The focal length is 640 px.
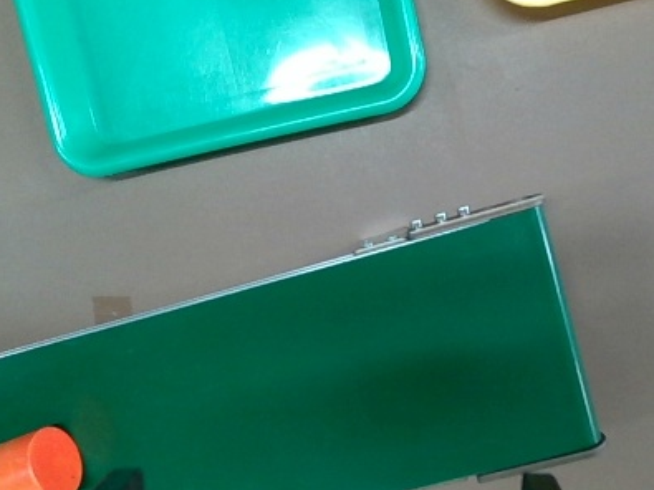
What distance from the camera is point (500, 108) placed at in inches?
16.46

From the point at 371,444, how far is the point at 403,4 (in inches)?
10.74

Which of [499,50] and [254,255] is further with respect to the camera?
[254,255]

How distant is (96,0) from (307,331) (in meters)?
0.270

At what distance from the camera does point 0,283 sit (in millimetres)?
493

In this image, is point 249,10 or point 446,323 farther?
point 249,10

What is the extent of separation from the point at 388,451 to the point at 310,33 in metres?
0.274

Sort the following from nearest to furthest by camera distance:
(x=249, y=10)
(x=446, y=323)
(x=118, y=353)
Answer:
(x=446, y=323)
(x=118, y=353)
(x=249, y=10)

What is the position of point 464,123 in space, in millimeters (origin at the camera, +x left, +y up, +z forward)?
(-92, 81, 423)

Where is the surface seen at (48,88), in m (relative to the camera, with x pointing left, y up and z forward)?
(0.183, 0.103, 0.441)

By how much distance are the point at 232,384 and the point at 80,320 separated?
15.5cm

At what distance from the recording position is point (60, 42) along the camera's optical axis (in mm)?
449

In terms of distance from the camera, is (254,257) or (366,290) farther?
(254,257)

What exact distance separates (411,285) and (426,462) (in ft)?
0.362

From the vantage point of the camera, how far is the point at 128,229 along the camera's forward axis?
47.1 centimetres

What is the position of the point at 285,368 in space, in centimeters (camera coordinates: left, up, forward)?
(2.4, -7.5, 39.2)

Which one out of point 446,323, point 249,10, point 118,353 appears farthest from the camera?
point 249,10

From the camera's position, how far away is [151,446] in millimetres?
413

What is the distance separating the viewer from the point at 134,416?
1.351 ft

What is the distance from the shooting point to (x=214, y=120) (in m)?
0.448

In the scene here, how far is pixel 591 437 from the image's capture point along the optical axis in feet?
1.217

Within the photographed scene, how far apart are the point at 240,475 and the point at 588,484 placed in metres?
0.246

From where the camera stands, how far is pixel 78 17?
17.90 inches
